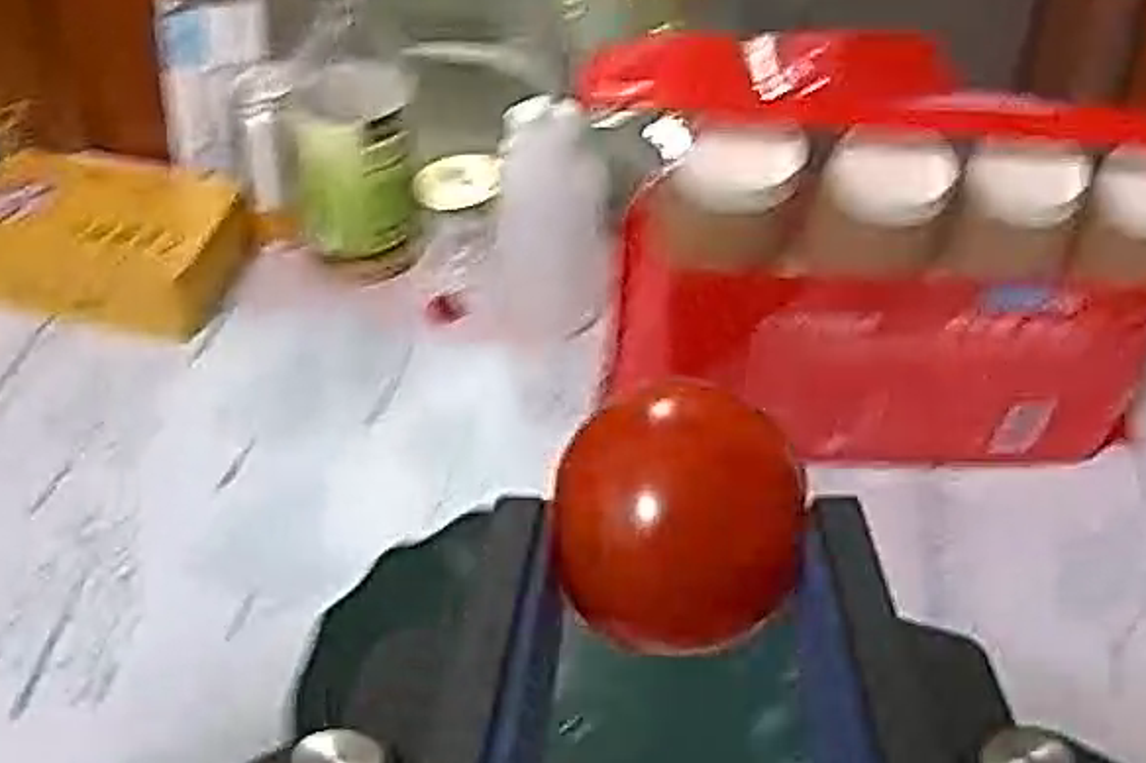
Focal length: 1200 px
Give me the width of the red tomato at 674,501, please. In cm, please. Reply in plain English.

For the red tomato at 674,501, the width is 2.3 cm.

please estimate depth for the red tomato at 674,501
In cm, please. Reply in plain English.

The red tomato at 674,501 is at a depth of 10.5 cm.

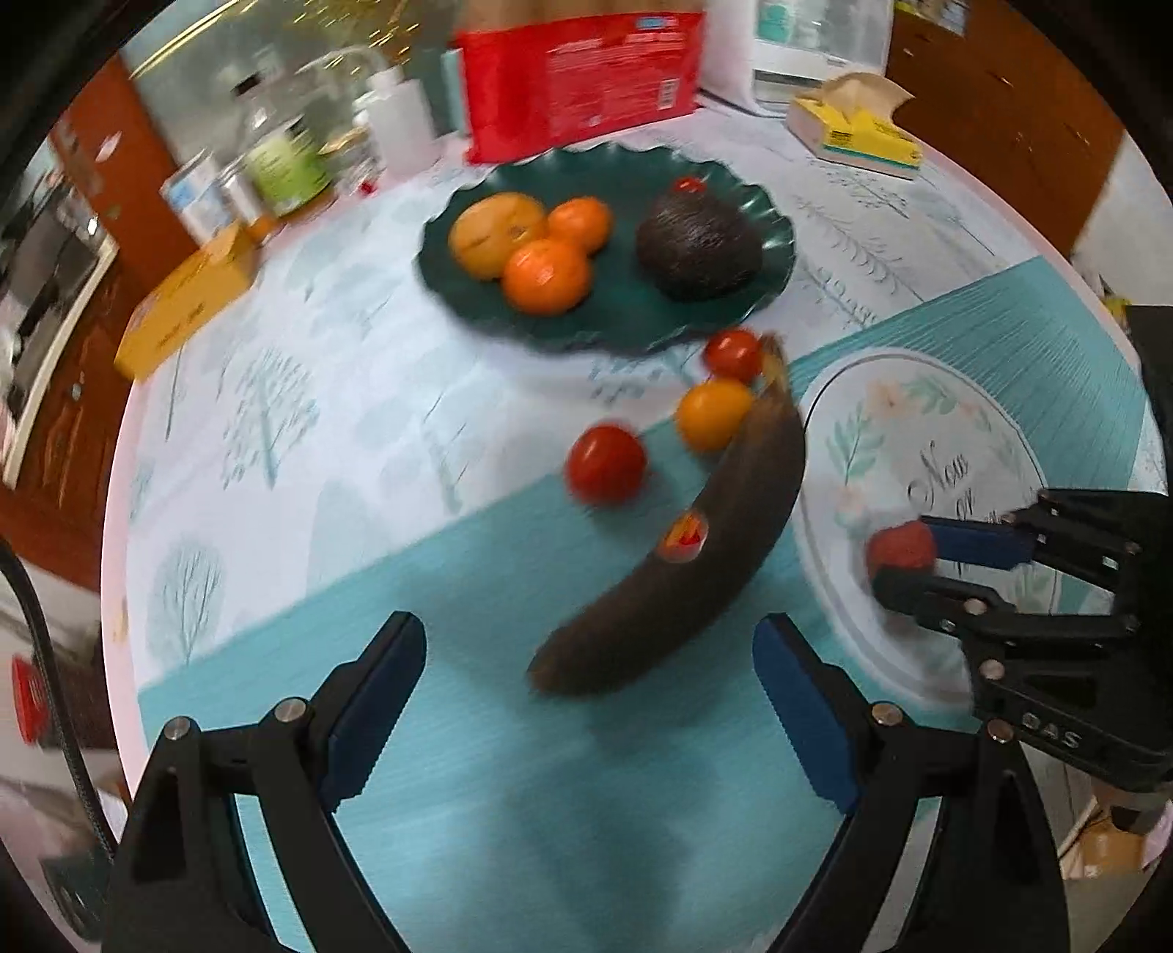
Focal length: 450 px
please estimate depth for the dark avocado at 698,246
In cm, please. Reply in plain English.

The dark avocado at 698,246 is at a depth of 18.9 cm.

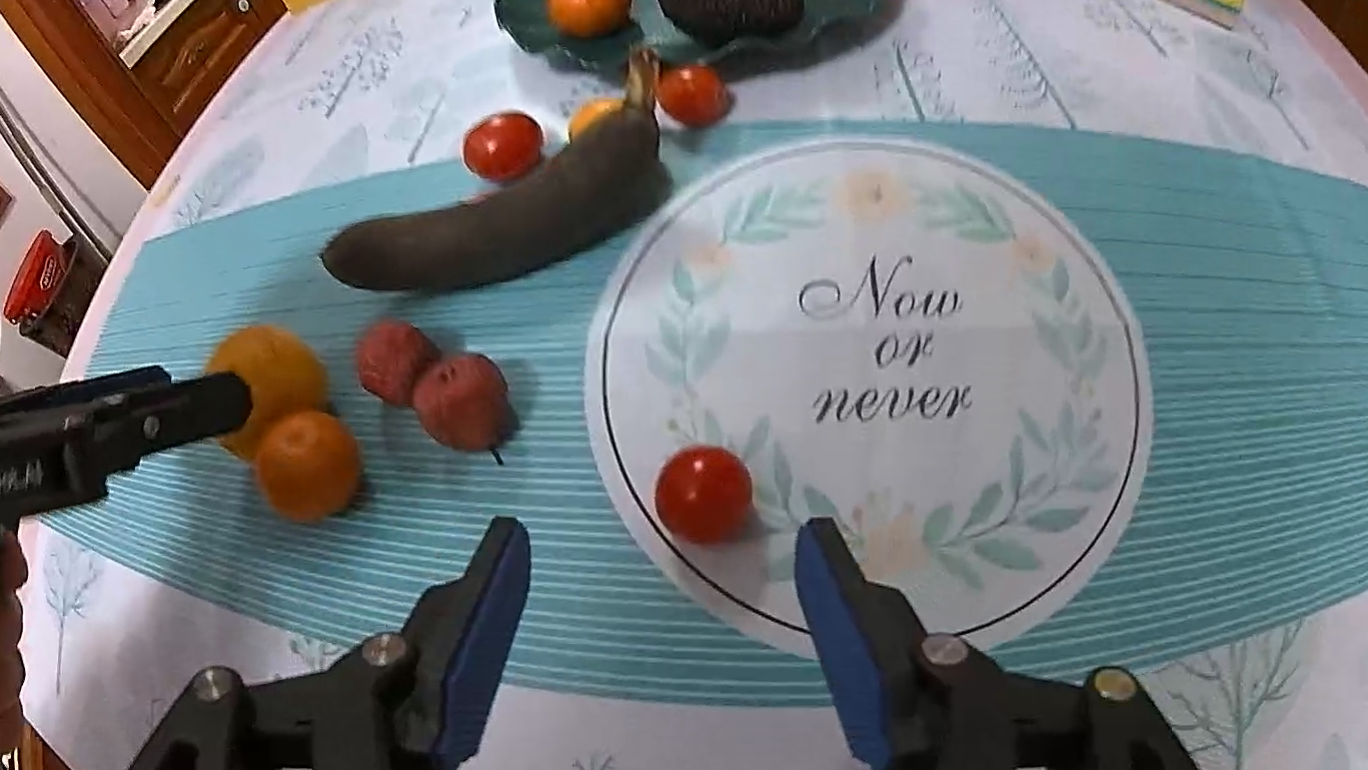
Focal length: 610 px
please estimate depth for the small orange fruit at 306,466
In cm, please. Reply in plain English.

The small orange fruit at 306,466 is at a depth of 17.7 cm.

